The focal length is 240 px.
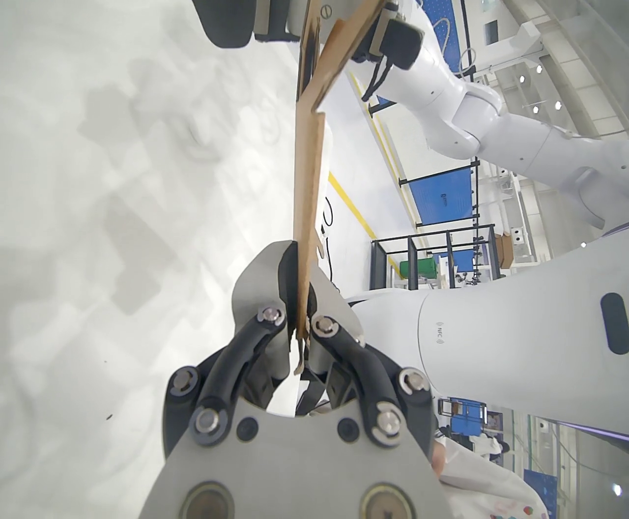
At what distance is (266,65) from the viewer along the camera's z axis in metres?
0.380

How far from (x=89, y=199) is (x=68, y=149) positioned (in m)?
0.039

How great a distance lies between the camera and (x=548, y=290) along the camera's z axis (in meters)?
0.316

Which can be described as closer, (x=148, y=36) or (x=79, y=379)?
(x=79, y=379)

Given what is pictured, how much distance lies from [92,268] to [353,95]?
3127 mm

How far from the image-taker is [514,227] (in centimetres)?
407.2

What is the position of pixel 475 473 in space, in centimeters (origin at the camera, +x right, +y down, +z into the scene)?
(46.2, 55.4, 56.8)

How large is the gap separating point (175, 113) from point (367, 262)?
7.580 ft

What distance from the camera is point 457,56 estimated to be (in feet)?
7.186

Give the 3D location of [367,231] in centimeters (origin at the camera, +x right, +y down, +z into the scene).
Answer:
(69.5, -33.3, 247.0)

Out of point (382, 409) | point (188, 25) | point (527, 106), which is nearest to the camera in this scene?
point (382, 409)

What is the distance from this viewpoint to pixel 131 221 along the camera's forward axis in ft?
0.652

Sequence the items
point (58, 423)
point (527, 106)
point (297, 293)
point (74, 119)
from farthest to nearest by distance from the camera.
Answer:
1. point (527, 106)
2. point (74, 119)
3. point (58, 423)
4. point (297, 293)

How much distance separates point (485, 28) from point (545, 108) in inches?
63.55

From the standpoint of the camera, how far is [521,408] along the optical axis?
33.0 cm

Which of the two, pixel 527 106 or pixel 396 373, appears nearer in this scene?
pixel 396 373

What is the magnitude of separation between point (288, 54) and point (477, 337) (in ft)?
2.034

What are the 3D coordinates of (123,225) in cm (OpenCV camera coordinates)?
(-14.9, -3.2, 19.2)

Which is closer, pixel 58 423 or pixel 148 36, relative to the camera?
pixel 58 423

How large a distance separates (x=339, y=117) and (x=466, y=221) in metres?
3.150

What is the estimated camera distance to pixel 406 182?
3.679m

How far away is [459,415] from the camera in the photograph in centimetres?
381.0

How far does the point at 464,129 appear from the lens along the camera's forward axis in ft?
1.208
